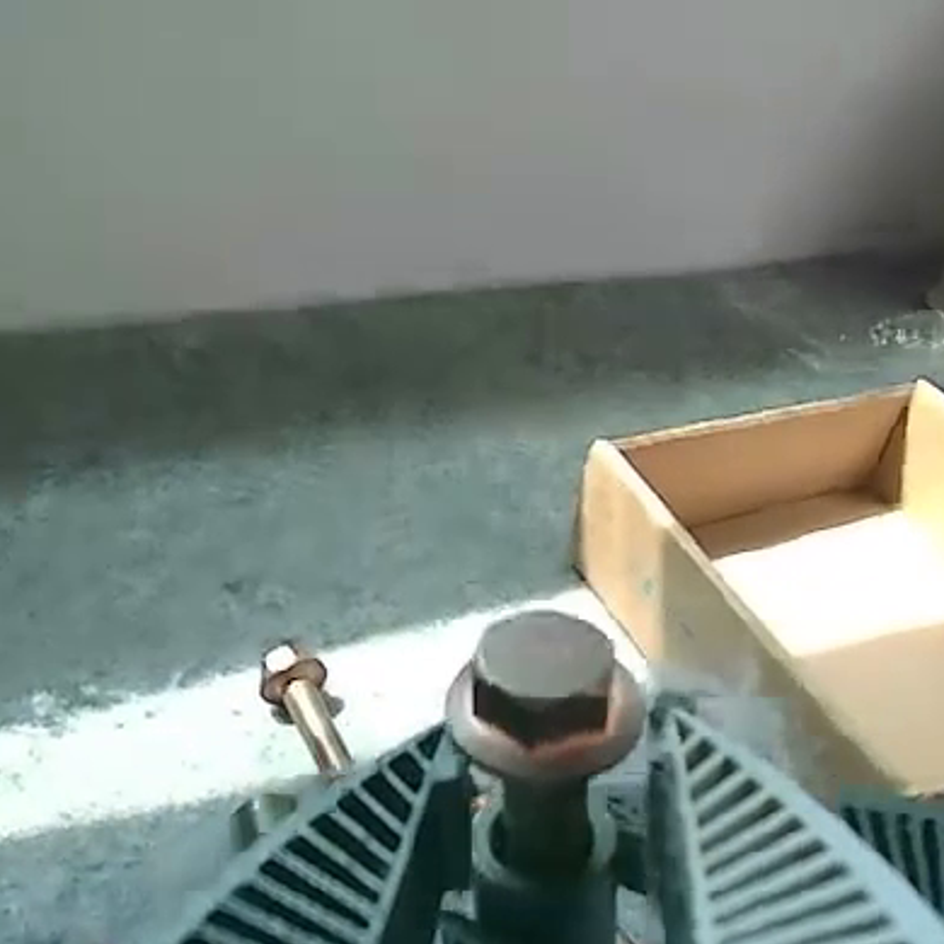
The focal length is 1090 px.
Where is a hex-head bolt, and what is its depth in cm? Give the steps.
Pixel: (543, 708)
Opposite edges: (448, 702), (606, 769)
Apparent size = sqrt((606 - 448)^2 + (769 - 702)^2) = 172 px
True size: about 1.8 cm
Depth = focal length * true size / apparent size = 1090 * 1.8 / 172 = 11.4 cm
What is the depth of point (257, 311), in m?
0.481
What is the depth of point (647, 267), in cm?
56.3
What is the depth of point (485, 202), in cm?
49.7
